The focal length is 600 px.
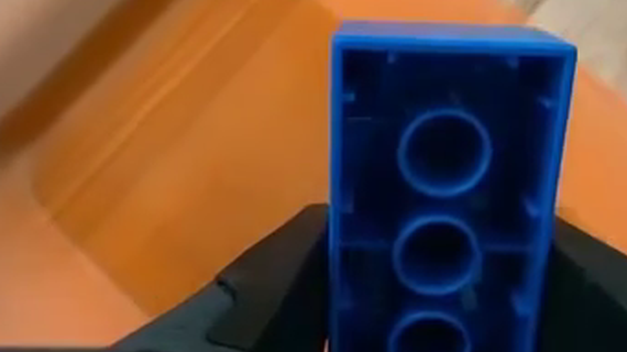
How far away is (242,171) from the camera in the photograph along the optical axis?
187 mm

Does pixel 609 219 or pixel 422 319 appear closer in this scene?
pixel 422 319

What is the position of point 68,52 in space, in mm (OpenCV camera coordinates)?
(-73, -38, 184)

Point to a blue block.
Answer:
(448, 228)

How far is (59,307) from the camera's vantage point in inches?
7.03

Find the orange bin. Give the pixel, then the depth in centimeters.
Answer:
(79, 110), 19.5 centimeters

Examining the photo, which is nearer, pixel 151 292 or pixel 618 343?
pixel 618 343

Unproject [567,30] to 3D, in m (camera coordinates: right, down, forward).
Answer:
(0.081, -0.046, 0.179)

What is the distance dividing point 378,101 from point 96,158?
5.30 inches

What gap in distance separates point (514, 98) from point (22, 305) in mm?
145

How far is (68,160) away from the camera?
0.194 meters

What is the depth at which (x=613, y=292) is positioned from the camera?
70mm

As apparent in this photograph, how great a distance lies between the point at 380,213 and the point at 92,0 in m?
0.129

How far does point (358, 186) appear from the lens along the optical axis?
3.45 inches

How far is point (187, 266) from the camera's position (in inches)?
7.36

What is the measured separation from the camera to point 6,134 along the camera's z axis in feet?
0.619

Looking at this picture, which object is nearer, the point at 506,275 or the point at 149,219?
the point at 506,275

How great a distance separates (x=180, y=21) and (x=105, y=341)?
9.9 centimetres

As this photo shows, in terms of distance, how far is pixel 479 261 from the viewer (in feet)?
0.274
